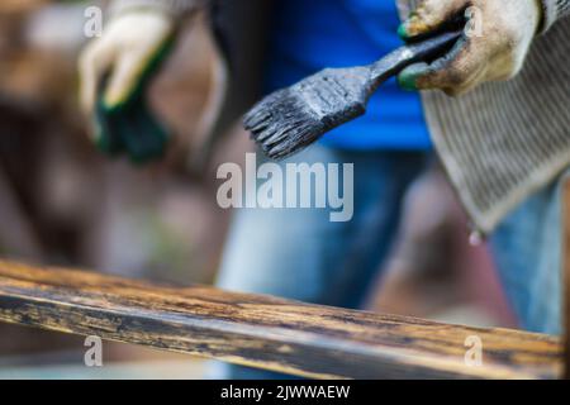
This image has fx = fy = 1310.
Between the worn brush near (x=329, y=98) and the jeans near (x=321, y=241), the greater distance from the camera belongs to the jeans.
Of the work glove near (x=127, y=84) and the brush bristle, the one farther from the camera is the work glove.
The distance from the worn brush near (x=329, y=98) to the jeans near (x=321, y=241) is thirty-seven centimetres.
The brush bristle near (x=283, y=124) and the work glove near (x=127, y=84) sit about thirty-seven centimetres from each other.
